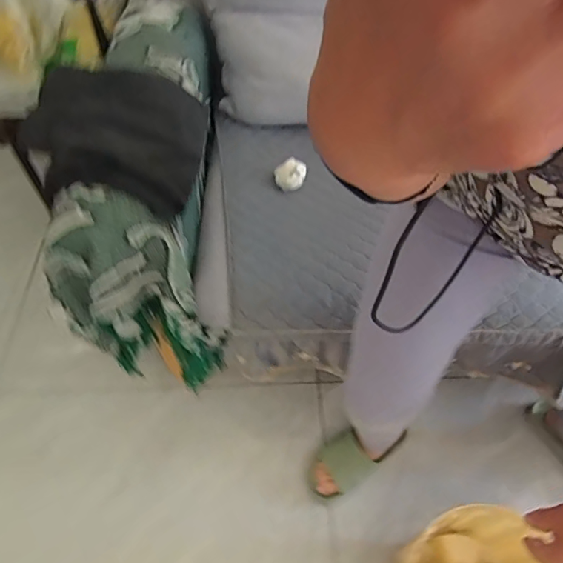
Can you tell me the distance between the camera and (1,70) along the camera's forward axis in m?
1.049

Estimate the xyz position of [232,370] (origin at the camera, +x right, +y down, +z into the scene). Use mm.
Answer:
(-126, 229, 1181)

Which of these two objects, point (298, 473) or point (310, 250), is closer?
point (310, 250)

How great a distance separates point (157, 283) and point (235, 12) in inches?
25.20

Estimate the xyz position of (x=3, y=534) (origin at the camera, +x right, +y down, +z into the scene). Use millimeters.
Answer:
(-564, 513, 926)

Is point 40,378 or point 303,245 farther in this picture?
point 40,378

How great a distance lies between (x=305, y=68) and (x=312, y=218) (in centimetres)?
32.5

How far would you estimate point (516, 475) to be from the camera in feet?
3.596

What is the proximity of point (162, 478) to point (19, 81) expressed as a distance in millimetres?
980

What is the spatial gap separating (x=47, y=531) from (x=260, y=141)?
0.963m

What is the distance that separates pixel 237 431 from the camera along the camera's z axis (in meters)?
1.110

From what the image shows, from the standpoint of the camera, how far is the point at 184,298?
0.727m

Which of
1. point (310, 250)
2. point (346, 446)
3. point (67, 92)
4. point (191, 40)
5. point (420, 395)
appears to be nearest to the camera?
point (420, 395)

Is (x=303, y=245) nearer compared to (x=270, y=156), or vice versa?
(x=303, y=245)

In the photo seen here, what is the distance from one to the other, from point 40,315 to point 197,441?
0.554m

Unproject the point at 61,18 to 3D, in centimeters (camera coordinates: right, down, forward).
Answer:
(-50.1, -60.0, 104.2)

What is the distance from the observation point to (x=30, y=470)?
3.287 feet

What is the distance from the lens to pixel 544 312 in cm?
84.8

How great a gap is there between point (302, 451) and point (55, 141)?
0.827 m

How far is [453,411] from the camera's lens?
117.4cm

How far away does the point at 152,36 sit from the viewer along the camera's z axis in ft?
3.092

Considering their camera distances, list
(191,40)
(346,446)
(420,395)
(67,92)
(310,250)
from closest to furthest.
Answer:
1. (420,395)
2. (67,92)
3. (310,250)
4. (191,40)
5. (346,446)

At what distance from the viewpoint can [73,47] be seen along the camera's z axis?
42.68 inches
